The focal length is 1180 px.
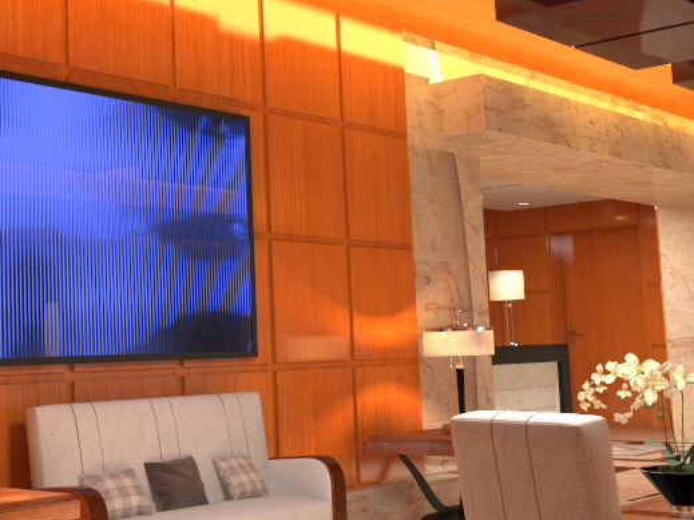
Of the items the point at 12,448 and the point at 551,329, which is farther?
the point at 551,329

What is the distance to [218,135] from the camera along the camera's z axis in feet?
22.7

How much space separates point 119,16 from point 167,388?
6.80ft

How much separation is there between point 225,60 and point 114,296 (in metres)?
1.75

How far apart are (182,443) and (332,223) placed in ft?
7.19

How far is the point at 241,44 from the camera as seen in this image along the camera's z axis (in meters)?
7.22

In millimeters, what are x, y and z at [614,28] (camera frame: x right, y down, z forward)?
(1817, -1587, 8305)

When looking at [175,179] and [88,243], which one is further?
[175,179]

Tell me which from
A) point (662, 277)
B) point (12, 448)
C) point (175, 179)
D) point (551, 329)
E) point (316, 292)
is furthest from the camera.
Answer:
point (551, 329)

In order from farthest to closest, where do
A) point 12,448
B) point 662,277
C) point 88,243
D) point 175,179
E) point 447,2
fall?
point 662,277
point 447,2
point 175,179
point 88,243
point 12,448

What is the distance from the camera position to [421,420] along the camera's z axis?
27.7ft

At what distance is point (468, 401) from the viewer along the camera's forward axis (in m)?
9.06

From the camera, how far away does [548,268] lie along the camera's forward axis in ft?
55.3

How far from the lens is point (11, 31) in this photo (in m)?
5.80

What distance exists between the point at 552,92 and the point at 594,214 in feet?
20.1

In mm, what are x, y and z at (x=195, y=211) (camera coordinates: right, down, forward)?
(-860, -274, 6705)

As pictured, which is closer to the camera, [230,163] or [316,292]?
[230,163]

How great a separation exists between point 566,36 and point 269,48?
227 centimetres

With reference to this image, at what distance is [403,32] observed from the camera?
8762mm

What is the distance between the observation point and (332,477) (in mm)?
6407

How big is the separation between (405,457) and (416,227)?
1.78m

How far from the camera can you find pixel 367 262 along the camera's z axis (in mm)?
8085

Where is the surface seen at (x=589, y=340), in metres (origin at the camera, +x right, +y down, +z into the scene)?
(3.30, 1.09, 16.85)
